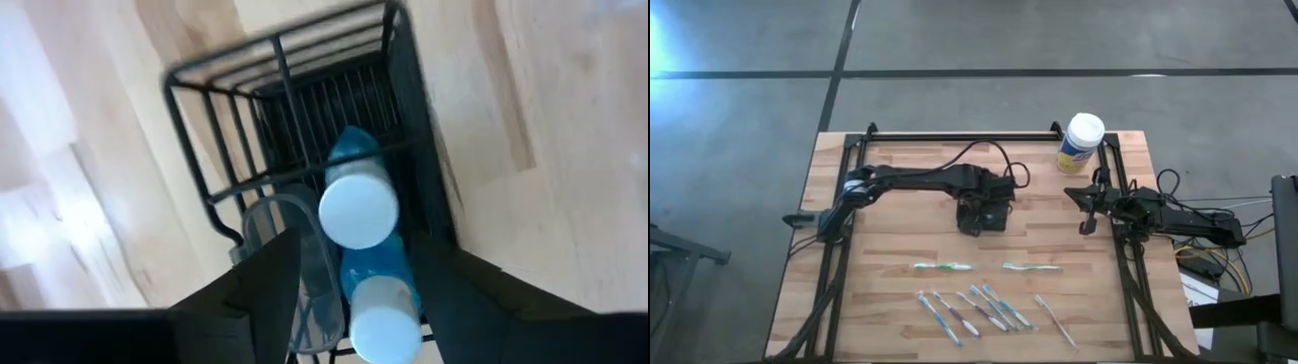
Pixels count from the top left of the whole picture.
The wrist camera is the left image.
From the camera's viewpoint, the closer of the surface at (164, 250) and the surface at (442, 94) is the surface at (442, 94).
Comparing how far the surface at (566, 32) and the surface at (59, 335) are from the camera, the nearer is the surface at (59, 335).
The camera sees the surface at (150, 109) at a depth of 21 cm.
The picture puts the surface at (225, 337) at a depth of 5 cm.
